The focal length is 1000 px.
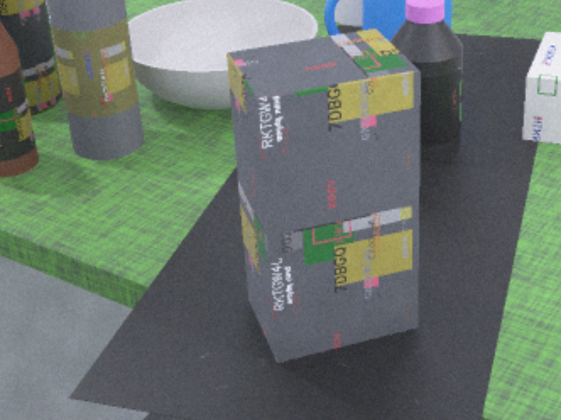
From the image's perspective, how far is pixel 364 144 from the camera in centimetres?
54.8

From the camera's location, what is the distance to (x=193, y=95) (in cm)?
85.8

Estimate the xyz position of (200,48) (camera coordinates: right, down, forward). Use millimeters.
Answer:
(-79, -161, 988)

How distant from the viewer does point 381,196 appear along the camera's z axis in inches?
22.40

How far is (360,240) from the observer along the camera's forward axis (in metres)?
0.580

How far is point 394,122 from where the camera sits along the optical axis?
1.793ft

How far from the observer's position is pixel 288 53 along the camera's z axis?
56.4cm

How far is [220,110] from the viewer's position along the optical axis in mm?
909

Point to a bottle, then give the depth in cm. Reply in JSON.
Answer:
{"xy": [90, 27], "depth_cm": 77.9}

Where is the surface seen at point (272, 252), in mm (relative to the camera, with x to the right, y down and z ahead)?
(-4, 24, 567)

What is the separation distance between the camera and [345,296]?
598 millimetres
